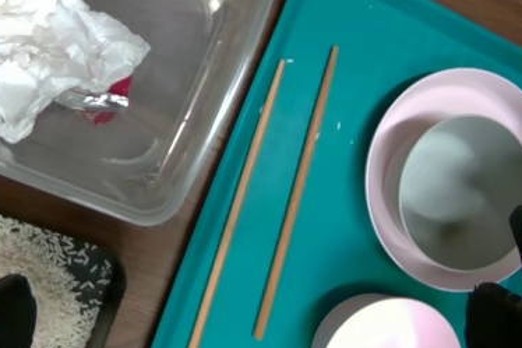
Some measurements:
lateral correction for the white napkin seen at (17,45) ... left
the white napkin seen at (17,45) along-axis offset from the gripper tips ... 194 mm
